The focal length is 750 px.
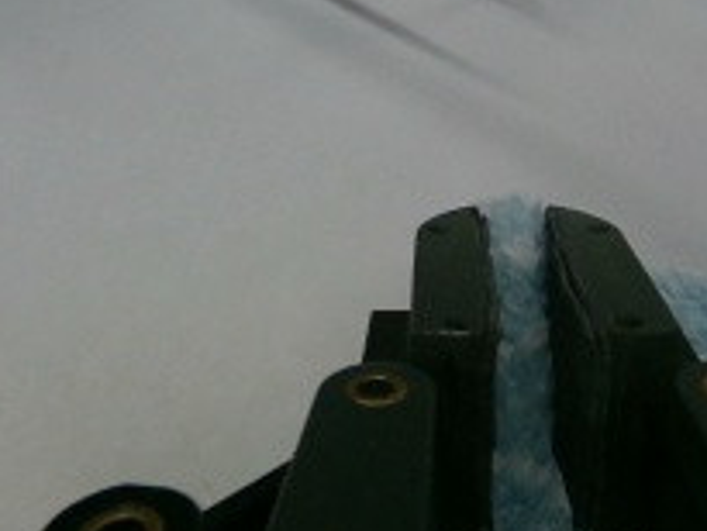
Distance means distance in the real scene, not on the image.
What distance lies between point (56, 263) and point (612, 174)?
11.9cm

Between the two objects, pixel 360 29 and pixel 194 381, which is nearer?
pixel 194 381

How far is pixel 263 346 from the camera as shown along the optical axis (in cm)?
14.7

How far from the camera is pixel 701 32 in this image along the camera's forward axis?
0.157m

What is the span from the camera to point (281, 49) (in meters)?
0.185

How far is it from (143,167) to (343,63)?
0.170 feet

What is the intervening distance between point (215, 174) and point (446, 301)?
0.102m

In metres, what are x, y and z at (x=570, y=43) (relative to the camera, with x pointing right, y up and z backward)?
(0.050, 0.051, -0.165)

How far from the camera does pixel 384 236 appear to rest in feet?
0.500

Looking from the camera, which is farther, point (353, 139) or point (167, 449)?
point (353, 139)

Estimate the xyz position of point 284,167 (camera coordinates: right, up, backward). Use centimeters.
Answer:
(-1.5, 2.2, -16.8)

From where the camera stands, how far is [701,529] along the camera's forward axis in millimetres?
63

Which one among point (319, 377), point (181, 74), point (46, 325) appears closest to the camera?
point (319, 377)

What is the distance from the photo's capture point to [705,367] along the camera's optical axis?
69mm

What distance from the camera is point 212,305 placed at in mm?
155

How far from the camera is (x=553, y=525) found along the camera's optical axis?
3.59 inches

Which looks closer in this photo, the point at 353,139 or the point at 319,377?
the point at 319,377

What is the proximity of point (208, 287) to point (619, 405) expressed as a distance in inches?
4.00

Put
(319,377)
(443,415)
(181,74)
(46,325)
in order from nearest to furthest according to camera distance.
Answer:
(443,415)
(319,377)
(46,325)
(181,74)

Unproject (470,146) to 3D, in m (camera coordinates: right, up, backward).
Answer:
(0.025, 0.025, -0.158)

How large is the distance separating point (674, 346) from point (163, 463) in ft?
0.325

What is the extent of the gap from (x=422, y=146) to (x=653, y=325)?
9.5 centimetres

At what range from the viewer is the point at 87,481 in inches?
5.65
